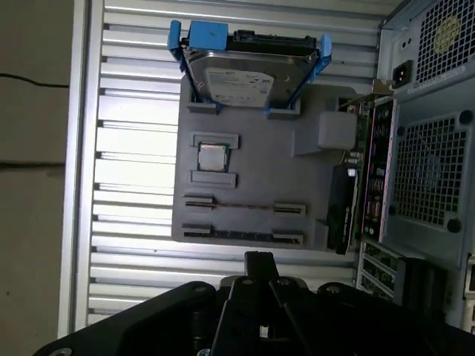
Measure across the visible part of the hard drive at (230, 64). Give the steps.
Actual size ~ 11.1 cm
Endpoints: (176, 59), (316, 74)
Apparent size = sqrt((316 - 176)**2 + (74 - 59)**2) = 141 px
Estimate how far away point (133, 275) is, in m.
0.370
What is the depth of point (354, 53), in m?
0.365
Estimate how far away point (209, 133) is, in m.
0.345
